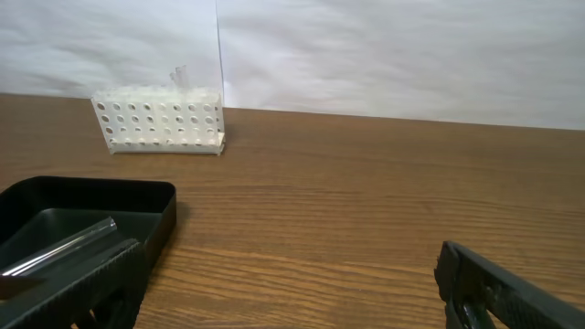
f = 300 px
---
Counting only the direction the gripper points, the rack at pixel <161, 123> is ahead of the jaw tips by 35.8 centimeters.
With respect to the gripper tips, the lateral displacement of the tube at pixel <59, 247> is 24.1 centimeters left.
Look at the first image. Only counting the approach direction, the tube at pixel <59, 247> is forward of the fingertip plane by 15.3 centimeters.
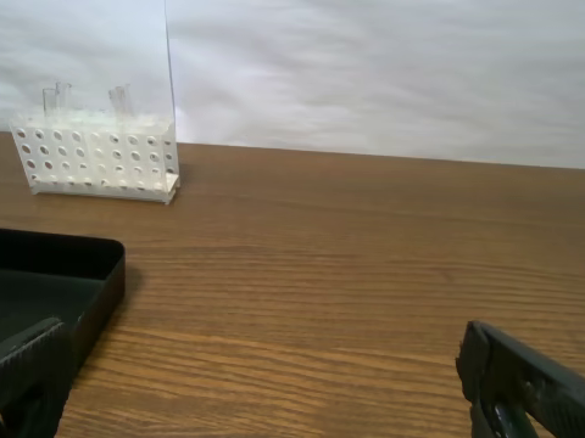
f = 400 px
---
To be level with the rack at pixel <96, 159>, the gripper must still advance 35.7 centimeters.
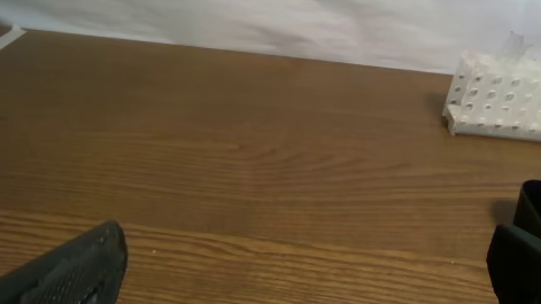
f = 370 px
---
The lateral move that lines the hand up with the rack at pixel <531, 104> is 24.6 centimeters right.
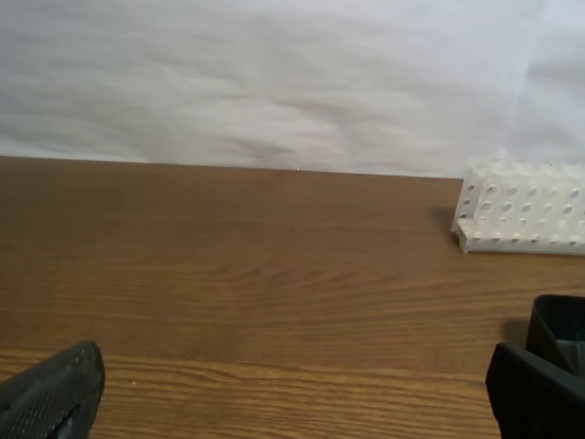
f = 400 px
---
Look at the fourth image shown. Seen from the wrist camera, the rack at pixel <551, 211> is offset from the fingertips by 26.7 centimeters right.
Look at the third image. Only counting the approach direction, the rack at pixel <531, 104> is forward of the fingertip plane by 33.8 centimeters.
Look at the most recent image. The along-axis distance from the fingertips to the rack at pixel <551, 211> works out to 34.3 centimeters.
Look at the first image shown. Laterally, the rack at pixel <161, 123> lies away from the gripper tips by 20.6 centimeters left.
